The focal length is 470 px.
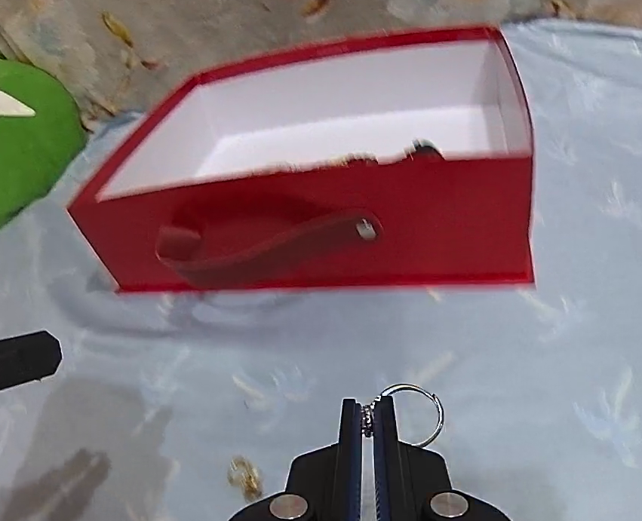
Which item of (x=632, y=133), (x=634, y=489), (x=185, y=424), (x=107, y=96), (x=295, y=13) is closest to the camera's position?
(x=634, y=489)

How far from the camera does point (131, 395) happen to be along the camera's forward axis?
0.286 m

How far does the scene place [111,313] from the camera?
359 millimetres

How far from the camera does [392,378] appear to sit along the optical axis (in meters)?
0.246

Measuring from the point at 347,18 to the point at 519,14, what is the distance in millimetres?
218

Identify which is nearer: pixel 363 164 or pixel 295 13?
pixel 363 164

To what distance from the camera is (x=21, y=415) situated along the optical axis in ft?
0.983

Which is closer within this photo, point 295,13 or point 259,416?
point 259,416

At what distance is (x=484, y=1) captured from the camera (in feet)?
1.597

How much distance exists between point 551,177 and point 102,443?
38.5 cm

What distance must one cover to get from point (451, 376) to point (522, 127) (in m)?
0.160

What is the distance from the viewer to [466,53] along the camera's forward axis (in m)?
0.405

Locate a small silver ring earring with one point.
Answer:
(418, 413)

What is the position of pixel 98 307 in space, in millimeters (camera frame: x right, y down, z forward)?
(-193, 37, 370)

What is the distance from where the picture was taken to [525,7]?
1.588 feet

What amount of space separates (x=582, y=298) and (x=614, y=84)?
0.288 meters

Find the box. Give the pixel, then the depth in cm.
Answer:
(335, 238), 27.7 cm

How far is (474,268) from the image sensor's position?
0.277 m

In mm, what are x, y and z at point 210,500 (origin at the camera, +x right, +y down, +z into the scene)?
(-61, 123, 217)
